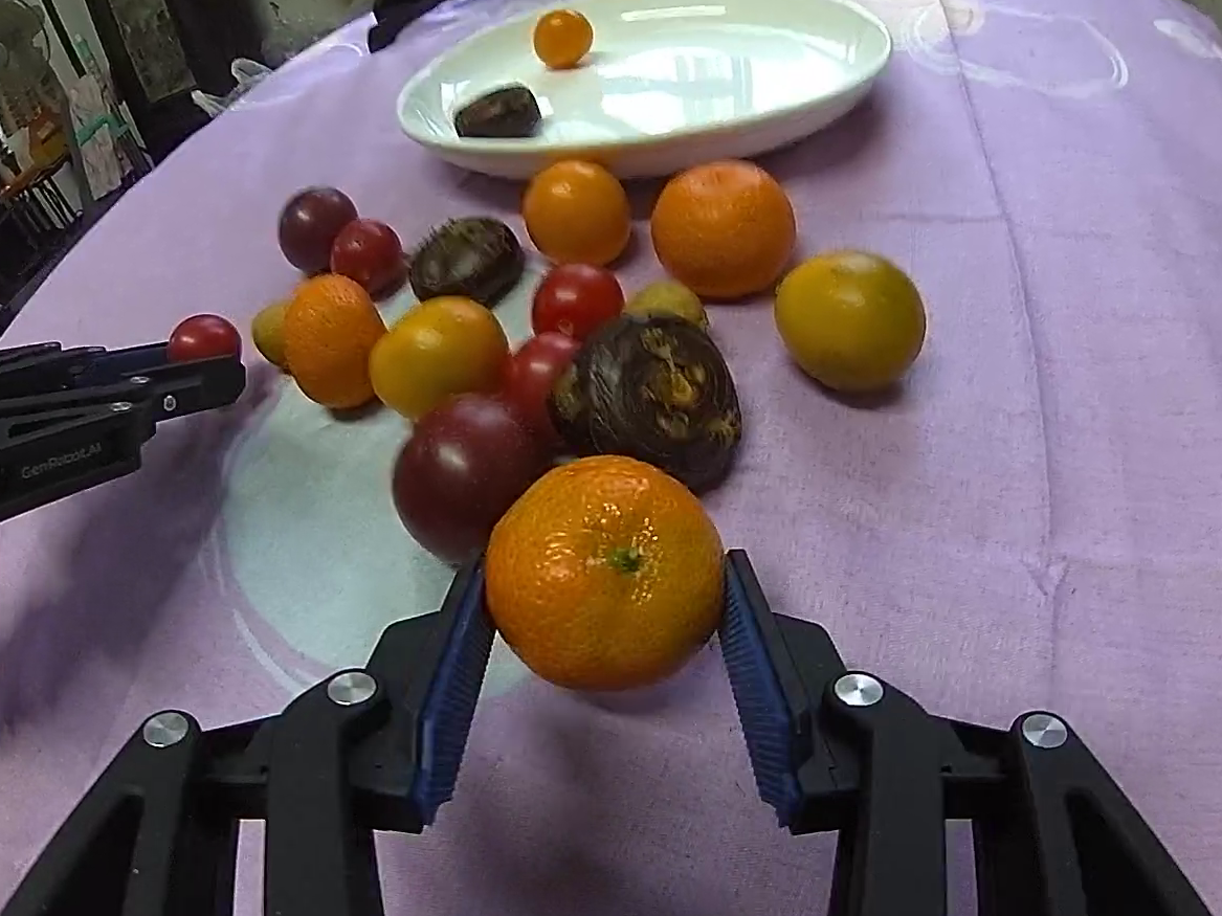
When painting this scene from back to front, would the yellow fruit located at (845, 312) be painted after the orange located at (601, 572)? No.
If the robot must leave behind whichever item appears nearer the top of the photo, which of the dark brown fruit located at (473, 255) or the orange located at (601, 572) does it take? The orange.
Does the right half of the photo contain more or less of the yellow fruit located at (845, 312) than the left half? More.
For a loop over y counting up from 0 in top-left-origin pixel coordinates, which is reached first, the yellow fruit located at (845, 312) or the orange located at (601, 572)? The yellow fruit.
If the image were flipped vertically, which would be further left, the yellow fruit located at (845, 312) or the orange located at (601, 572)? The orange.
